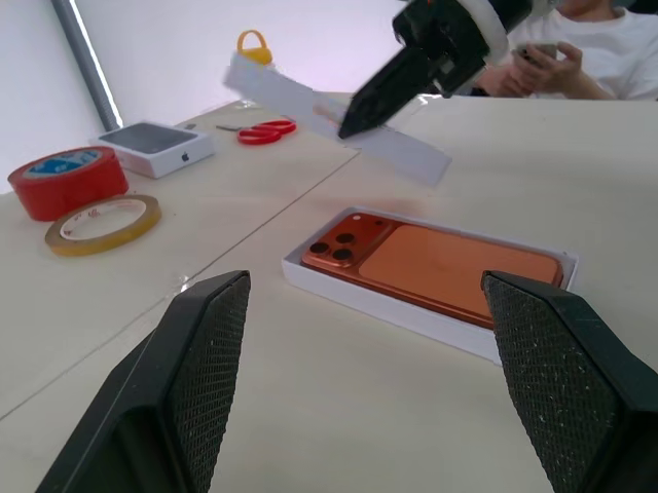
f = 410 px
(1) How far from the camera would you say point (591,422) is? Measure in cm. Return JSON.
Solution: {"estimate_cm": 6.2}
(2) What's nearer the camera in this picture, point (218,440) or point (134,184)? Return JSON.
Solution: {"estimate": "point (218,440)"}
(3) ok so point (192,348) and point (110,256), which one is further away from the camera in this shot
Return JSON.
Solution: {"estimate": "point (110,256)"}
